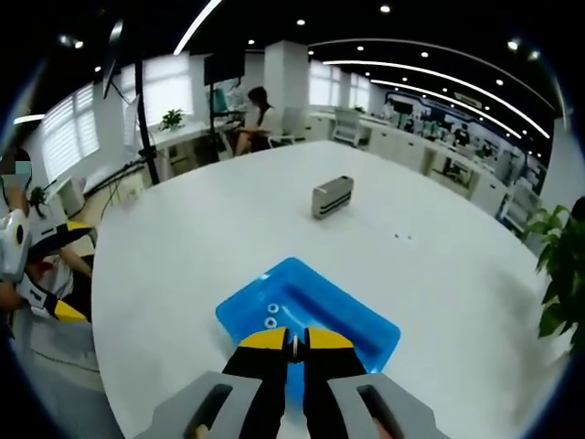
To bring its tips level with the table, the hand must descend 106 millimeters.
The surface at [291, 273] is 36 millimeters above the table.
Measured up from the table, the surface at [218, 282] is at 0 millimeters.
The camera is 234 millimeters above the table.
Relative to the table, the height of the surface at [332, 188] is 65 millimeters.
